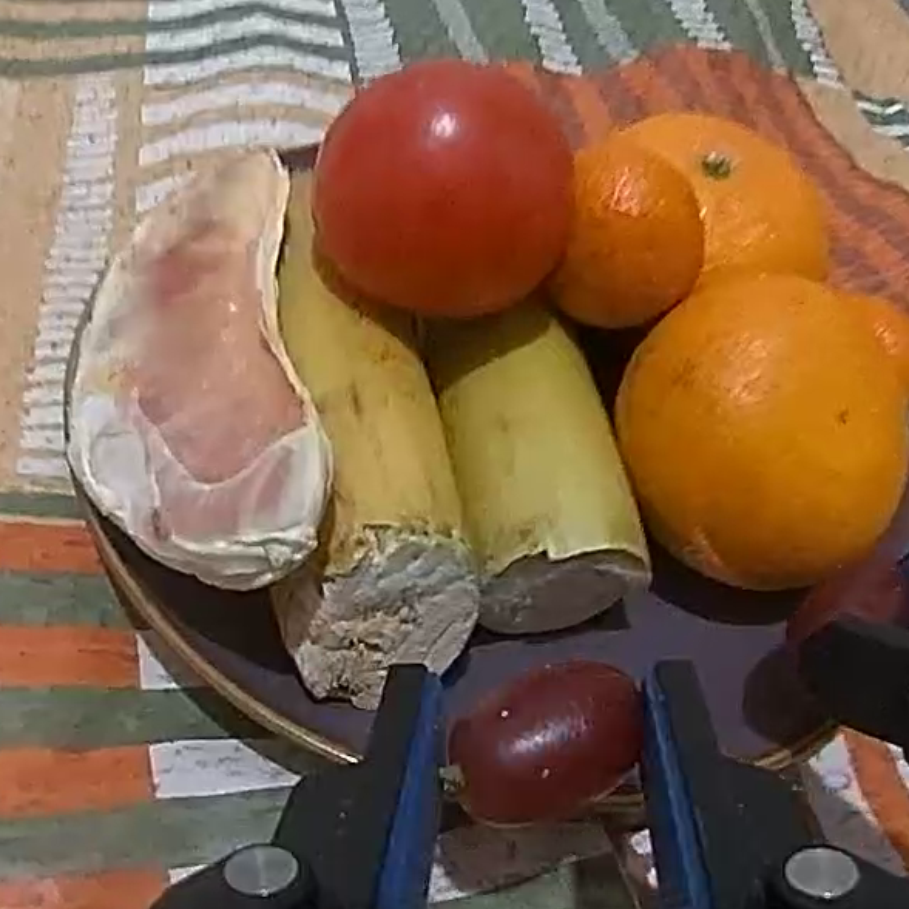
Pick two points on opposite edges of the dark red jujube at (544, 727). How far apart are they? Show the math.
Physical size: about 2.0 cm
Edge pixels: (541, 666), (550, 823)
Size in pixels = sqrt((550 - 541)^2 + (823 - 666)^2) = 157 px
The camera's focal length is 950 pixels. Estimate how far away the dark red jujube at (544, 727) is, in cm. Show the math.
Depth = focal length * physical size / size in pixels = 950 * 2.0 / 157 = 12.1 cm
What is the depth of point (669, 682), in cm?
11.0
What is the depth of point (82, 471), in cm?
14.1
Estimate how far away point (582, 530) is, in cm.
15.5
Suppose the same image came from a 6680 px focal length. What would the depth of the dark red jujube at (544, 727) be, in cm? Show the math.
Depth = focal length * physical size / size in pixels = 6680 * 2.0 / 157 = 85.1 cm
